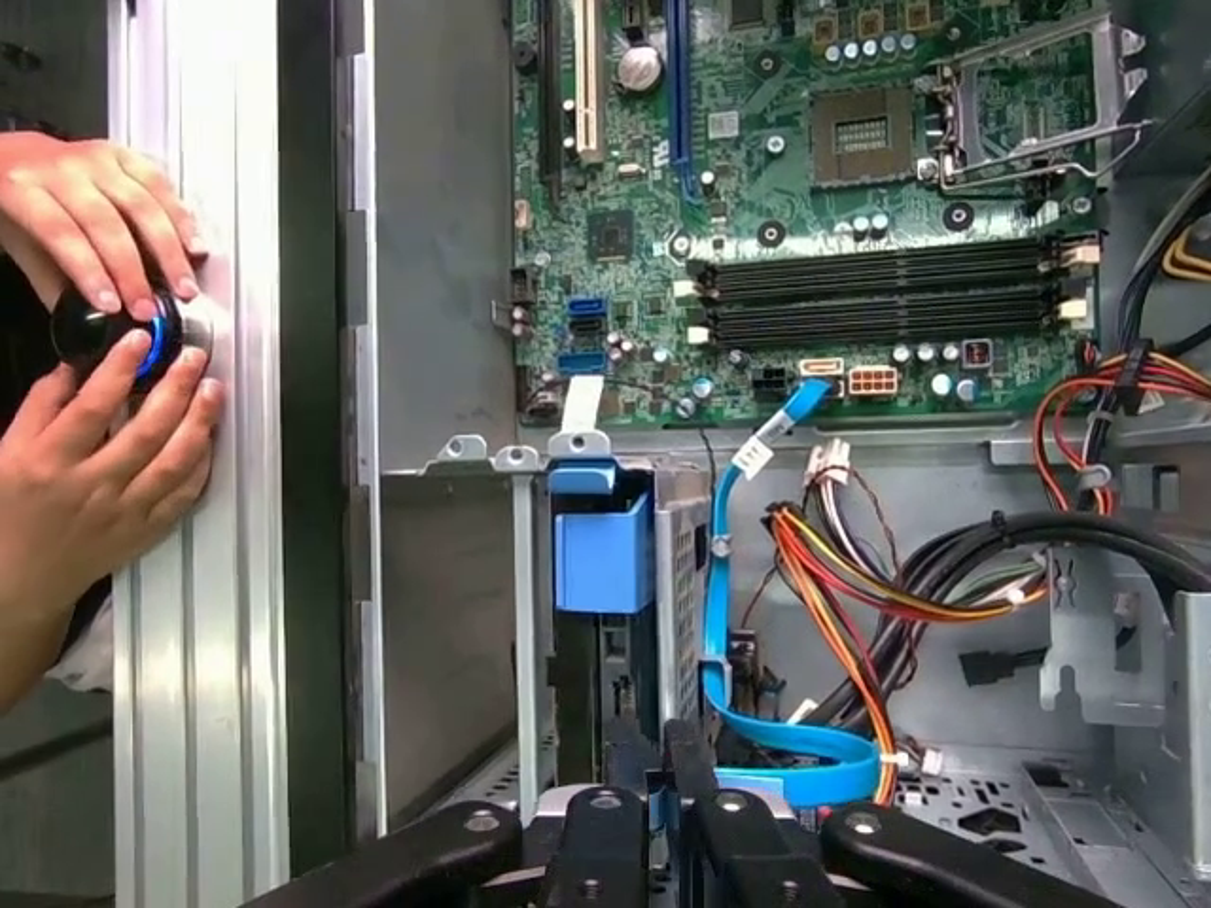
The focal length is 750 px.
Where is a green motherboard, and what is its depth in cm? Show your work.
Position in the image: (666, 246)
Endpoints: (515, 213), (1096, 213)
Size in the image = 1096 - 515 = 581 px
Physical size ~ 24.3 cm
Distance = focal length * physical size / size in the image = 750 * 24.3 / 581 = 31.4 cm
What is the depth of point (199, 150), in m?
0.426
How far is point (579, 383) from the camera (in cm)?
29.1
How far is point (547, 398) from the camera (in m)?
0.348
